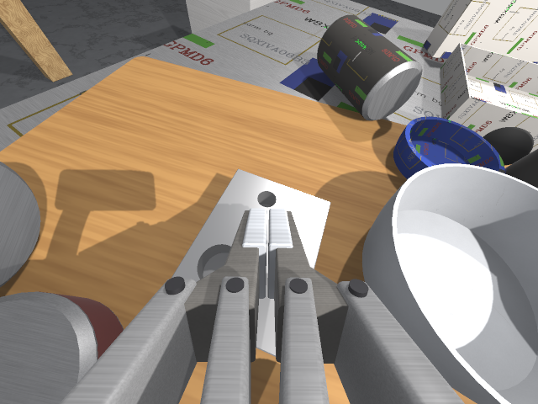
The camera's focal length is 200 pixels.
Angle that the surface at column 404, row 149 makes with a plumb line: 4°
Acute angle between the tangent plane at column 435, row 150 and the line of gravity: 90°
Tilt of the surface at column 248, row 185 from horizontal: 0°
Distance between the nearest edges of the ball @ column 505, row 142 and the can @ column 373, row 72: 0.087 m
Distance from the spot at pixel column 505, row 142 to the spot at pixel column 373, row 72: 0.147 m
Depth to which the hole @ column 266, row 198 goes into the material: 0.018 m
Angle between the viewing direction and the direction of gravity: 31°
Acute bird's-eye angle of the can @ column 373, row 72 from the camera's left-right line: 70°
